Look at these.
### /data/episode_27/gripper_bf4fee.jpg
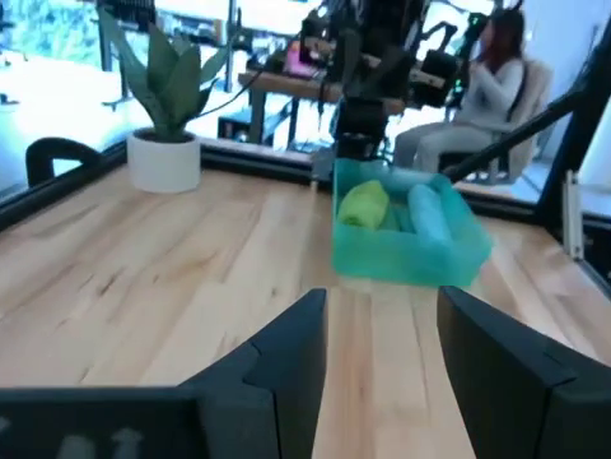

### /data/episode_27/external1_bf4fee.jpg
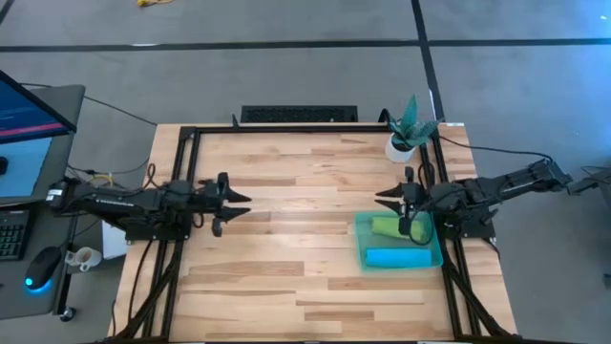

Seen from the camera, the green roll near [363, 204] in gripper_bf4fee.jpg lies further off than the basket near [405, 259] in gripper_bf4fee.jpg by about 3.0in.
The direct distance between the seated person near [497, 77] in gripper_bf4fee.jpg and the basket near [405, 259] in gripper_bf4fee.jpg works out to 81.8in.
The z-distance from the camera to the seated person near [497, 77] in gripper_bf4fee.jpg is 83.3in.
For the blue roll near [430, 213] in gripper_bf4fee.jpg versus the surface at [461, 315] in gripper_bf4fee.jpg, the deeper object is the blue roll near [430, 213] in gripper_bf4fee.jpg.
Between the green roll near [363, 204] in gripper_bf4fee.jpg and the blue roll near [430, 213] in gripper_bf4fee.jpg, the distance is 3.8in.
